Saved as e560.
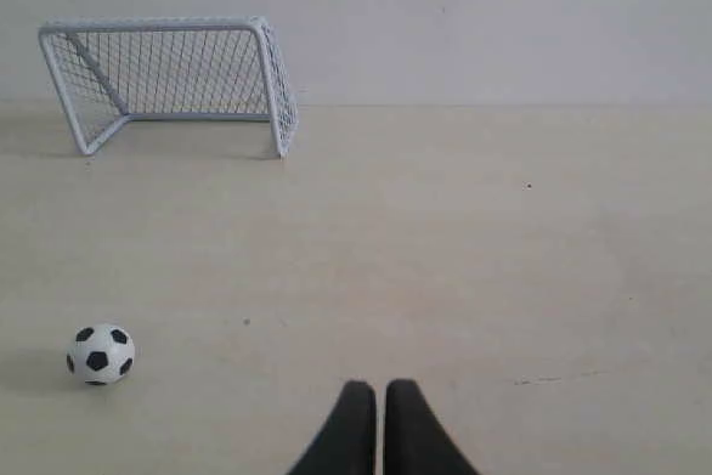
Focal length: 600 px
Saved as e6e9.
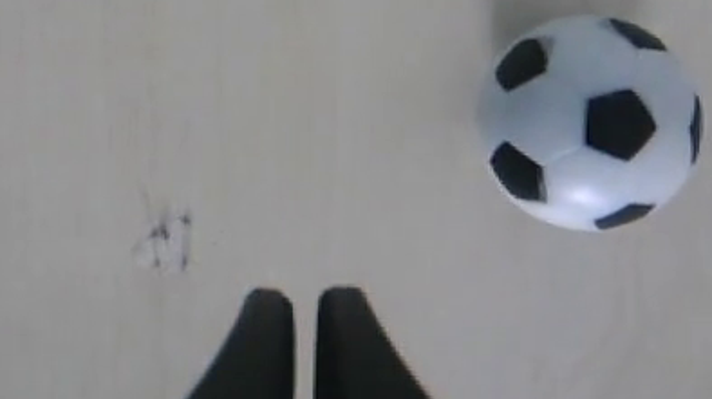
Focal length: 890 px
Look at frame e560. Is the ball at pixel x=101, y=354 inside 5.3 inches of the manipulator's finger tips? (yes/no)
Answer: no
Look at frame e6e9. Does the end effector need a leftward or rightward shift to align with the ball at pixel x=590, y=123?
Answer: Right for the ball at pixel x=590, y=123.
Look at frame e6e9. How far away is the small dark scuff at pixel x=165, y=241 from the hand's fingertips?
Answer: It's 2.2 inches.
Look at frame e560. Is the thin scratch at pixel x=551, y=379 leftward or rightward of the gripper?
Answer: Going by the photo, right.
